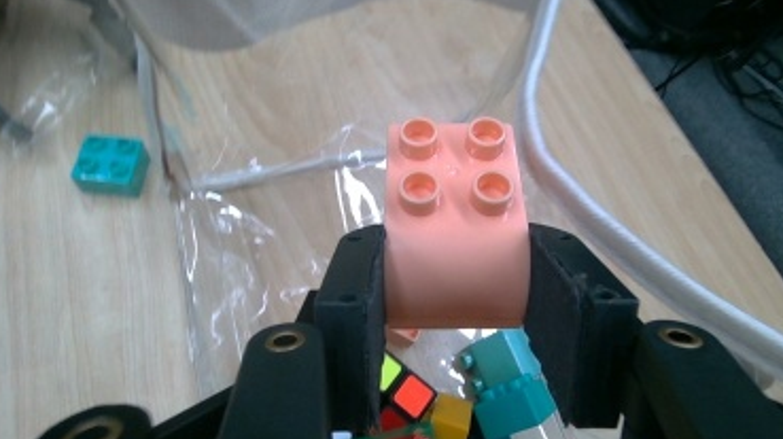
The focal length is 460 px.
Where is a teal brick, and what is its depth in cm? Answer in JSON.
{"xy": [113, 157], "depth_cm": 27.3}
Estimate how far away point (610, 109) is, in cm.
41.3
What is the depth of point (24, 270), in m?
0.25
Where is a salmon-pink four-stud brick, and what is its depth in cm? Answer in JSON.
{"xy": [457, 253], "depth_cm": 8.5}
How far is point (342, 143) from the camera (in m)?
0.34
